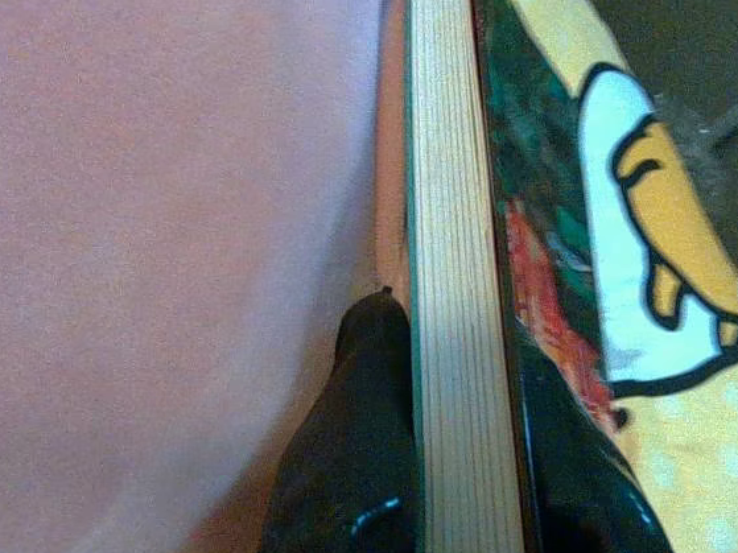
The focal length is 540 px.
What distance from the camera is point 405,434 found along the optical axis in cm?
6.5

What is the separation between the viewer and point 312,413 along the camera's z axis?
0.239 ft

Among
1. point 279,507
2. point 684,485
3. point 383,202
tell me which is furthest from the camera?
point 684,485

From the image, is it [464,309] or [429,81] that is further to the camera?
[429,81]

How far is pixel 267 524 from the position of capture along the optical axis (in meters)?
0.063

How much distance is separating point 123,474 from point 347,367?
3.3cm

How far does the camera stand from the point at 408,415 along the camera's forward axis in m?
0.069

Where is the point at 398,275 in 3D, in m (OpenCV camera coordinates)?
(0.005, 0.000, 0.097)

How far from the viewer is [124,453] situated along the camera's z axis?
0.074 m

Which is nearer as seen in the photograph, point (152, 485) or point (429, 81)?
point (152, 485)

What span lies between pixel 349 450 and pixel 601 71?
0.235 m

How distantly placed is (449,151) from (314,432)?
57mm

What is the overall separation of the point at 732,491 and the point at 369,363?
156 millimetres

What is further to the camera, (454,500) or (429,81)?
(429,81)

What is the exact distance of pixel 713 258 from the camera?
0.701ft

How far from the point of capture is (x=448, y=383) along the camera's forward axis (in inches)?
2.91

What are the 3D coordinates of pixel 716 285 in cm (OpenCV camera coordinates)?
(13.7, 0.4, 20.6)

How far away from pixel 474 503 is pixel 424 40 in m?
0.091

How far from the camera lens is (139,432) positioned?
0.247ft

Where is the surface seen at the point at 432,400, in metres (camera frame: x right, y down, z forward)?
(0.009, 0.017, 0.073)

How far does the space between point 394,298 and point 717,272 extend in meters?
0.180

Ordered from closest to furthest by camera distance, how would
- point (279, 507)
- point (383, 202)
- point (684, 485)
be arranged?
point (279, 507)
point (383, 202)
point (684, 485)

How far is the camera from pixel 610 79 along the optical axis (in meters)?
0.241
